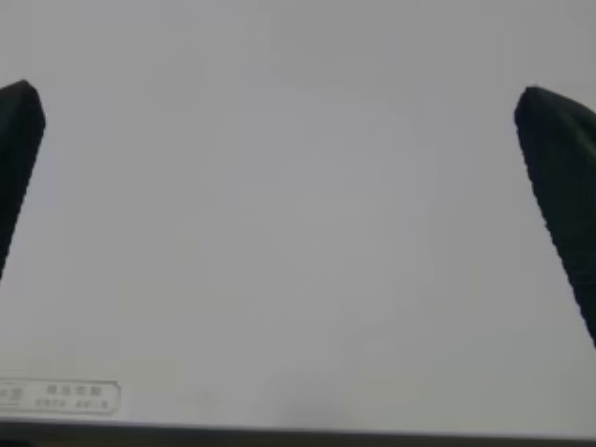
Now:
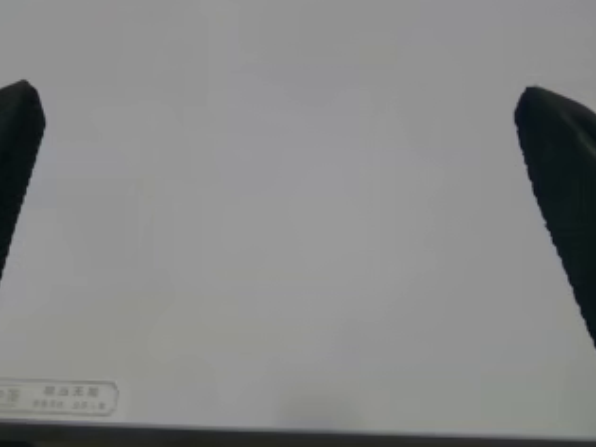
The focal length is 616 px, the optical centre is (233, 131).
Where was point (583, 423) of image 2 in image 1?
[583, 422]
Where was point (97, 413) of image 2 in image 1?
[99, 412]
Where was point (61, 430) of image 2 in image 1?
[63, 429]
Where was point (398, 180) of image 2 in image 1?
[398, 181]
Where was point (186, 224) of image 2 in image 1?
[187, 224]
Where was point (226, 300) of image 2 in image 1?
[227, 300]
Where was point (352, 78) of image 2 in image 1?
[353, 79]
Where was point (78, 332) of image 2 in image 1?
[80, 331]
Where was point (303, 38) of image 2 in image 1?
[304, 40]
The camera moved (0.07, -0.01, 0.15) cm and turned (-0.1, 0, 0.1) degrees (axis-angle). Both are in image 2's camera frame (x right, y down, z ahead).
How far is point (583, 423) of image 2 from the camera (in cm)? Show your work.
In image 1: (583, 422)
Lens distortion: small
With the camera's turn undone = (583, 422) rotated by (0.1, 0, -0.1) degrees = (583, 420)
Shift in y = 420 − 423 = -3 px, too small to triangulate
Depth ≈ 21.5 cm
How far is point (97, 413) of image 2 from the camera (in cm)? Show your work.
In image 1: (99, 412)
Lens distortion: small
With the camera's turn undone = (99, 412) rotated by (0.1, 0, -0.1) degrees = (100, 411)
Shift in x = 100 − 97 = 3 px, too small to triangulate
Depth ≈ 21.4 cm
